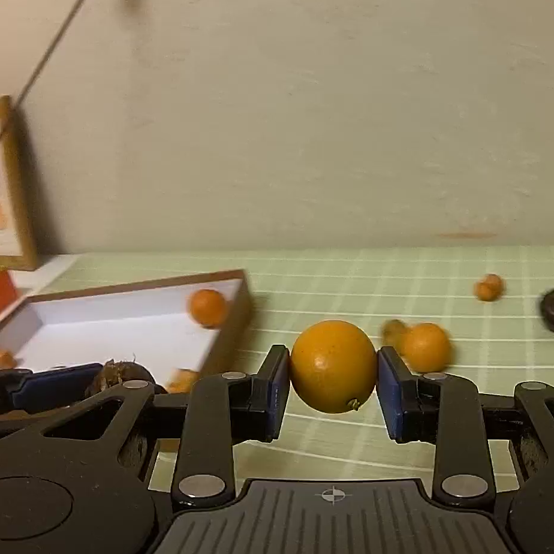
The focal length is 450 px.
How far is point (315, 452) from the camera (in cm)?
28.2
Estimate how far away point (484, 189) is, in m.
0.507
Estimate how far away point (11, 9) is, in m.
0.606
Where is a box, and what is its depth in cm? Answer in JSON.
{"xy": [142, 322], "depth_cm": 47.9}
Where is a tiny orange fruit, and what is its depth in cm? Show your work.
Pixel: (205, 306)
Edge pixels: (208, 288), (208, 328)
Apparent size = 328 - 288 = 40 px
Real size ≈ 4.0 cm
Distance from the camera = focal length * real size / apparent size = 450 * 4.0 / 40 = 45.0 cm
